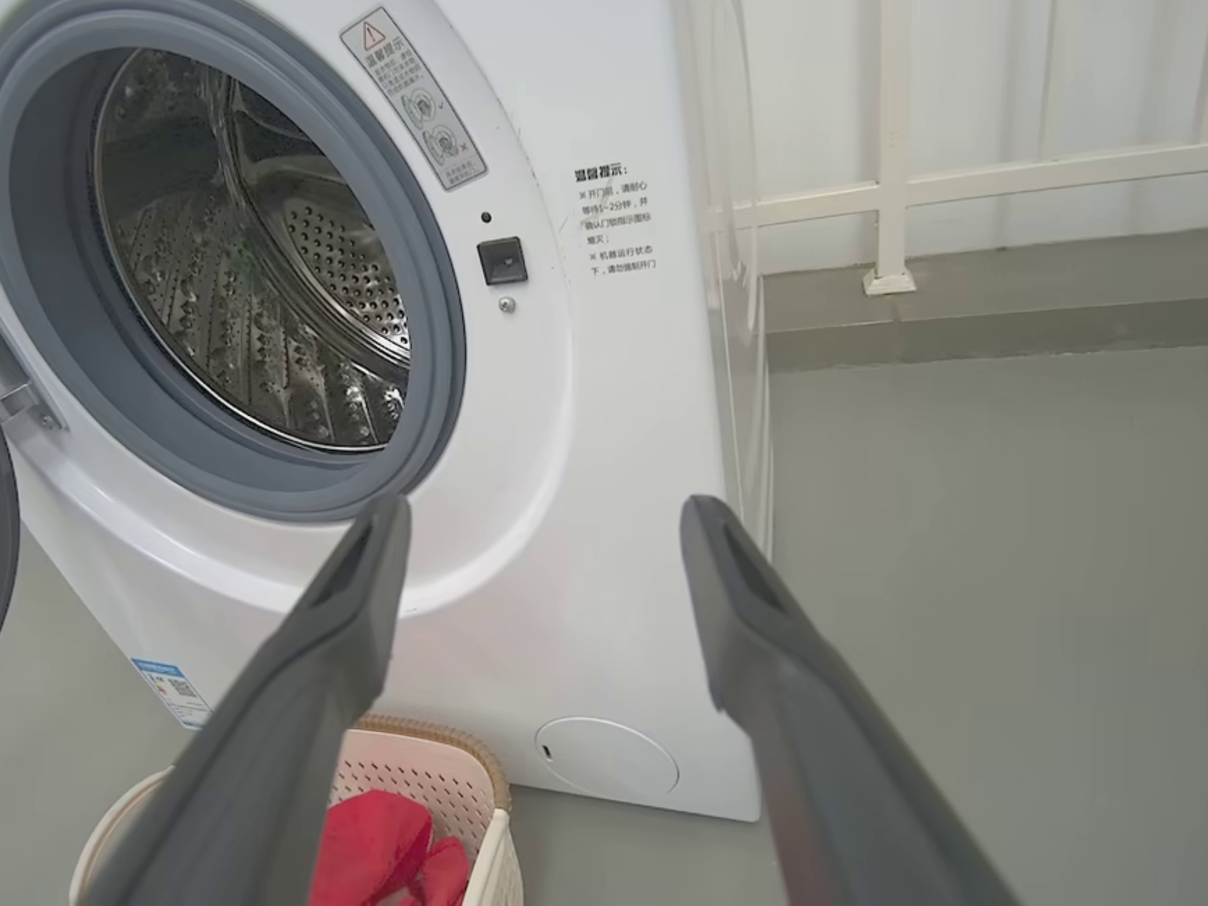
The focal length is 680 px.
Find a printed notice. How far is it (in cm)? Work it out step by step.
Location: (391, 61)
Endpoints: (361, 20), (472, 180)
Size in the image = √((472 − 361)² + (180 − 20)²) = 195 px
Physical size ≈ 8.0 cm
Distance = focal length × physical size ÷ size in the image = 680 × 8.0 ÷ 195 = 27.9 cm
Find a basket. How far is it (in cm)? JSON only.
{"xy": [422, 761], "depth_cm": 47.4}
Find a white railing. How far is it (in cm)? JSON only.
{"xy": [905, 191], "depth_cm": 93.1}
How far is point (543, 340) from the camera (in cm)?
33.4
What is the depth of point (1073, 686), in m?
0.522
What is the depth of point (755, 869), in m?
0.456
